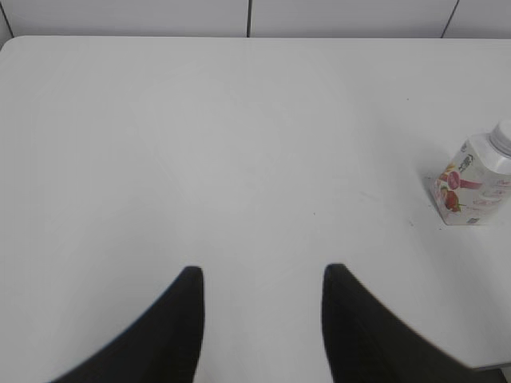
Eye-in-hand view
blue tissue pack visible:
N
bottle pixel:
<471, 187>
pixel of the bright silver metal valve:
not in this picture
